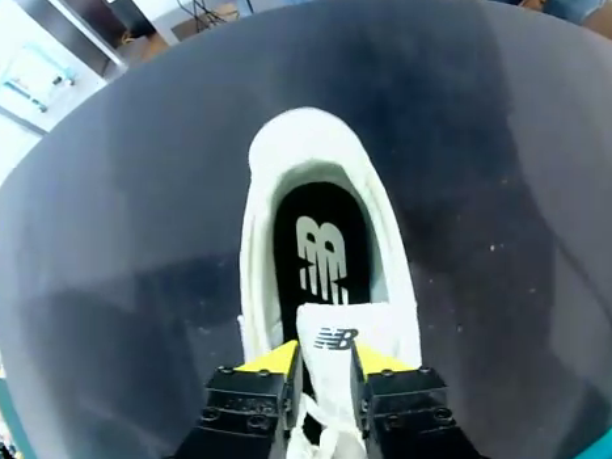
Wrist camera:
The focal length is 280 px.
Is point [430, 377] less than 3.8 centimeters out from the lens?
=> nope
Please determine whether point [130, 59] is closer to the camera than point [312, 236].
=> nope
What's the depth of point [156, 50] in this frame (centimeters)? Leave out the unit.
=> 130.2
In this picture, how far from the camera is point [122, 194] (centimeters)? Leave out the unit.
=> 26.0
